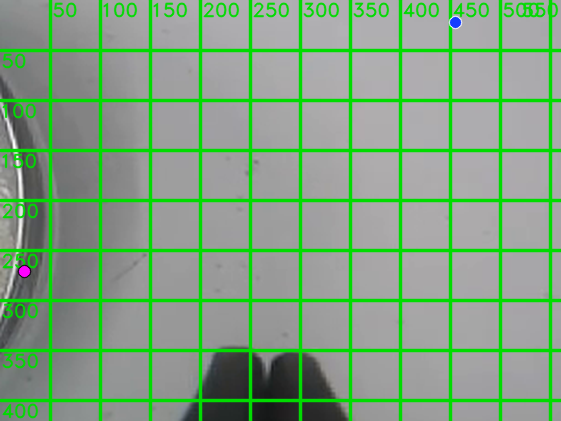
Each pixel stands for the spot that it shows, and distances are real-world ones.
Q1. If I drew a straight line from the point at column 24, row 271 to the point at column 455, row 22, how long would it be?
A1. around 20.8 cm

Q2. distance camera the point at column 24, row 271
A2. around 34.9 cm

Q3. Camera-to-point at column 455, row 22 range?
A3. around 39.3 cm

